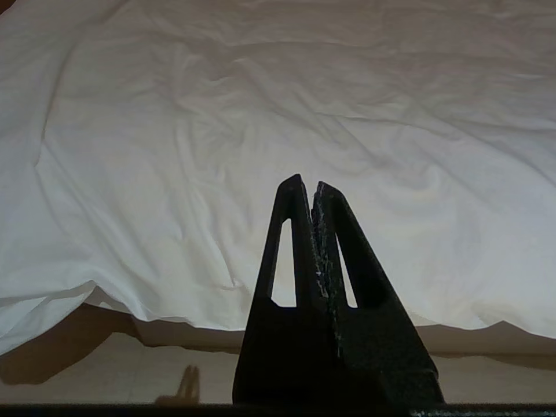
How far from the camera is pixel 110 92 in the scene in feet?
1.70

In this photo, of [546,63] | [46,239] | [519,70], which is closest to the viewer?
[46,239]

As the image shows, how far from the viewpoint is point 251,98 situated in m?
0.52

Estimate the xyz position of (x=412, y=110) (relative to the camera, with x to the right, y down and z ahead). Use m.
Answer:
(0.185, -0.135, 0.510)

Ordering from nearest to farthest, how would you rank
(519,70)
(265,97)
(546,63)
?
(265,97) < (519,70) < (546,63)

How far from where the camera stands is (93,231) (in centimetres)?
47.1

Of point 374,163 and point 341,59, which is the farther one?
point 341,59

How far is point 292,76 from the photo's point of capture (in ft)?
1.89

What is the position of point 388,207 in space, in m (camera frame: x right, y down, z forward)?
(0.134, -0.001, 0.447)

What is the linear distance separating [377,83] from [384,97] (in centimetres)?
4.1

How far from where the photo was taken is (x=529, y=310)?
48.9cm

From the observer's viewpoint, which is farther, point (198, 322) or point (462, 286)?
point (198, 322)

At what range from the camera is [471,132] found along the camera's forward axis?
0.48 m

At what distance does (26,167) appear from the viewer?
0.46 metres

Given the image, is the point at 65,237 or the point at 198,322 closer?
the point at 65,237

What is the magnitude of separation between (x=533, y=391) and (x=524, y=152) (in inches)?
24.67

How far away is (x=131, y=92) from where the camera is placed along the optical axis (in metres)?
0.52

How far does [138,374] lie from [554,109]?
0.91 meters

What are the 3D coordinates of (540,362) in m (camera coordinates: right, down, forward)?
(0.597, 0.351, 0.828)

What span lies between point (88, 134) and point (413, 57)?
1.798 feet

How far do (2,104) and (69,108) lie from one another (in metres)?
0.09

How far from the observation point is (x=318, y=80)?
57.0 cm

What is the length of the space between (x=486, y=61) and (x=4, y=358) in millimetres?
1164
